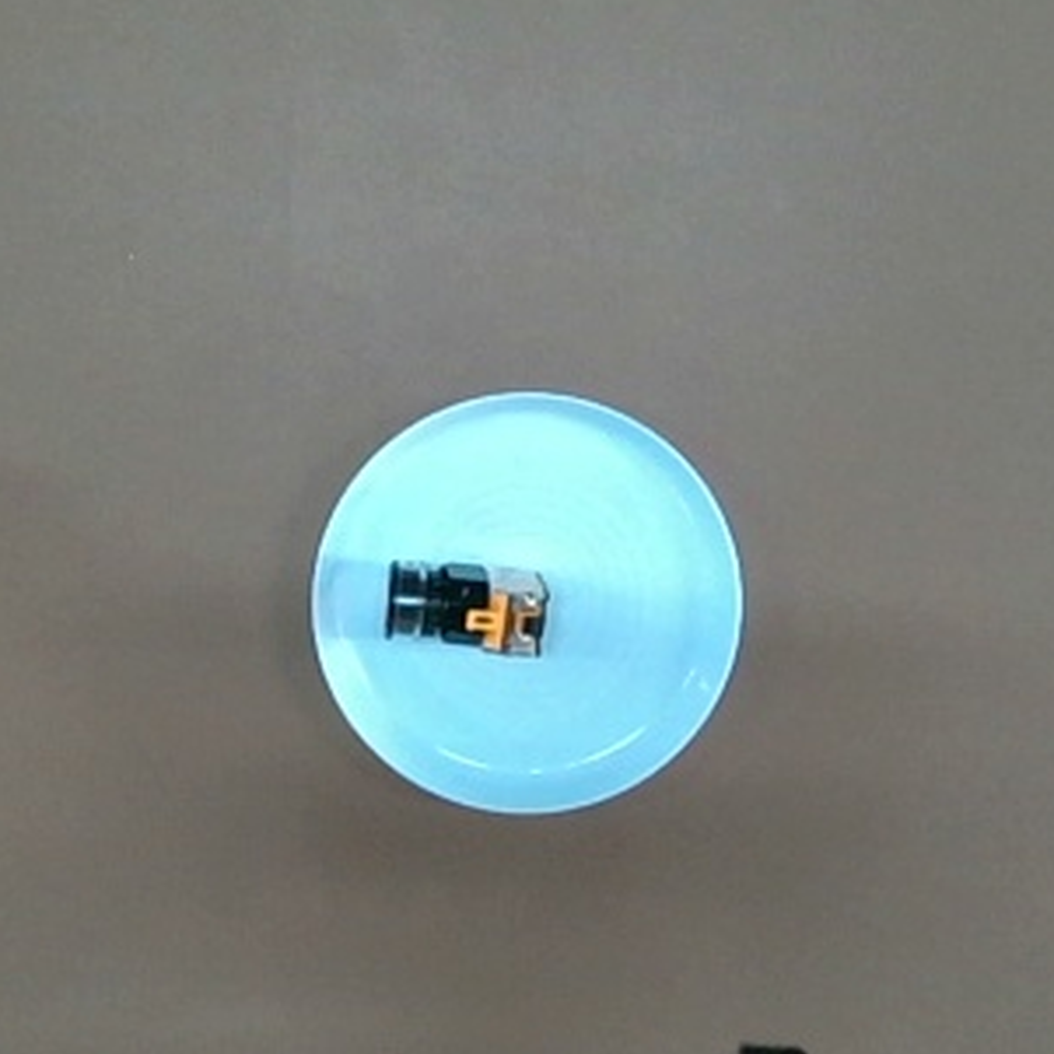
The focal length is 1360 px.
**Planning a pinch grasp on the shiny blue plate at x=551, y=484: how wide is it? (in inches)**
About 7.3 in

